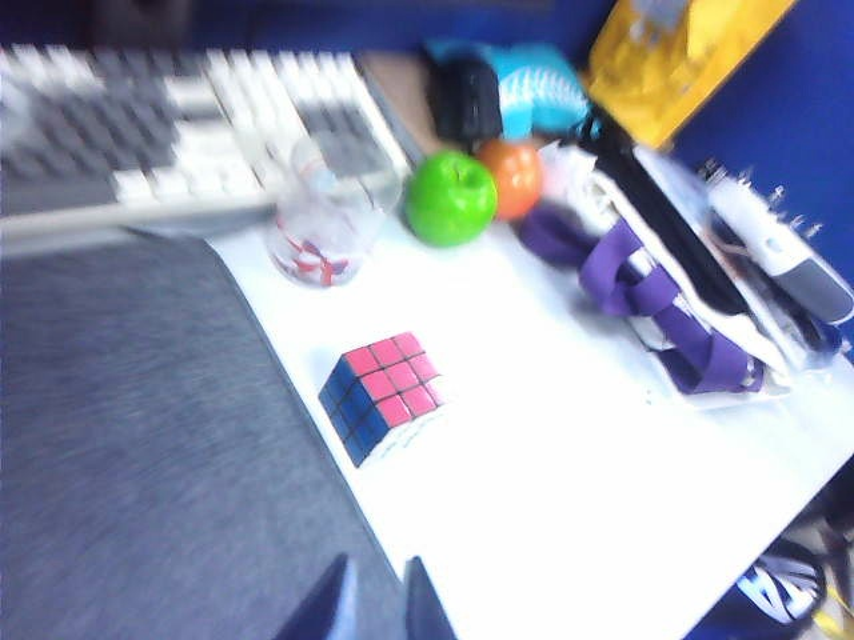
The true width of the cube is 75 mm.
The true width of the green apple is 76 mm.
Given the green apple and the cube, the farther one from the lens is the green apple.
